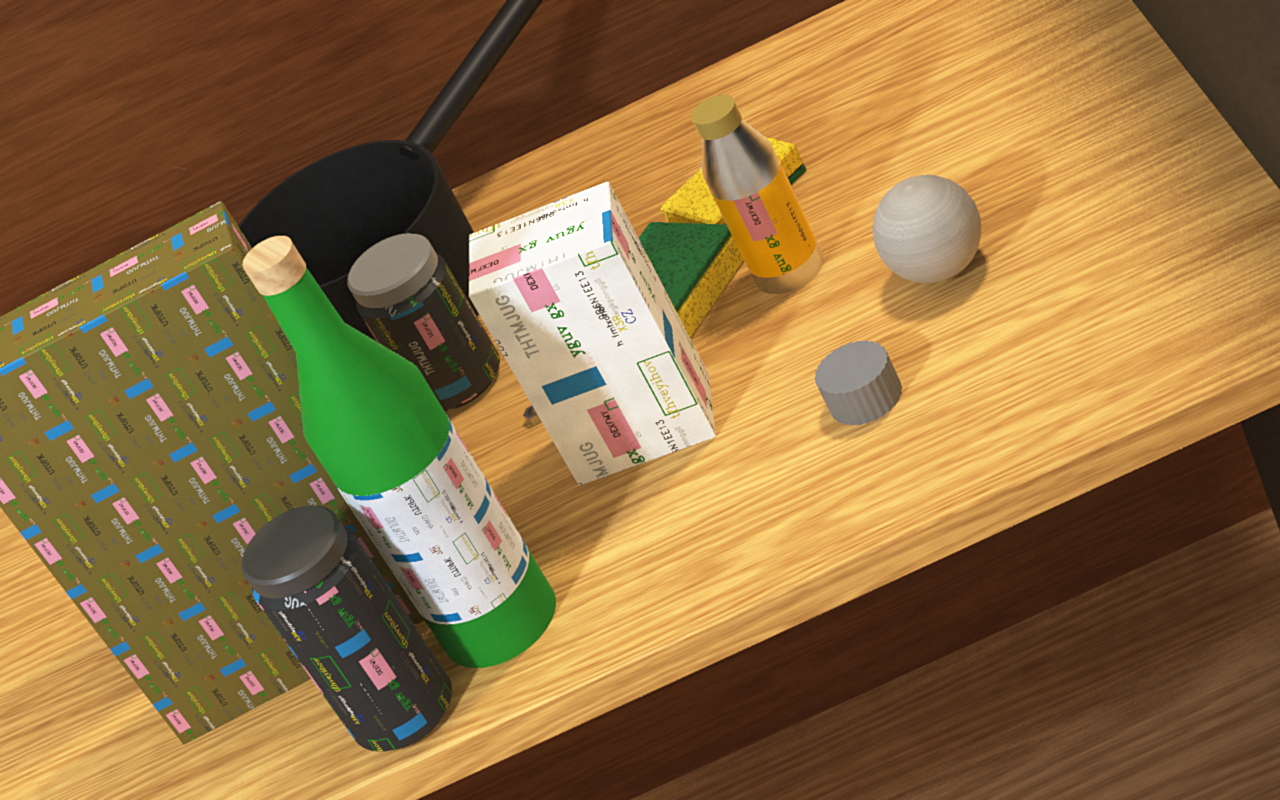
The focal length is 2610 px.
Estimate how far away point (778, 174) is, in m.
1.690
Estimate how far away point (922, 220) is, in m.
1.627
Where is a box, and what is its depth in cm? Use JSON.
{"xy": [591, 334], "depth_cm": 159.4}
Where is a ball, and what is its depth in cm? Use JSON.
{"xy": [926, 229], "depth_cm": 162.7}
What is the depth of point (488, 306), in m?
1.577
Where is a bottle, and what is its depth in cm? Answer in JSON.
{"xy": [406, 474], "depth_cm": 148.0}
